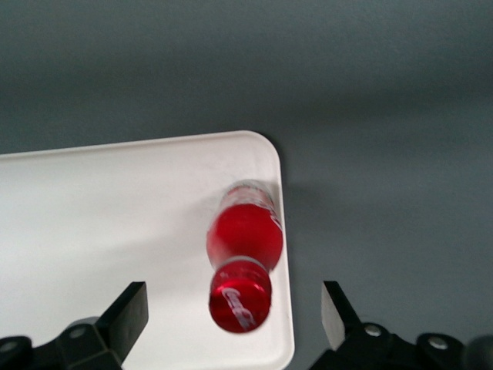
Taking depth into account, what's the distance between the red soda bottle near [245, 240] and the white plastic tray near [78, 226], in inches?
8.5 inches.
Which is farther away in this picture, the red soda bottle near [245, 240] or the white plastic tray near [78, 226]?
The white plastic tray.
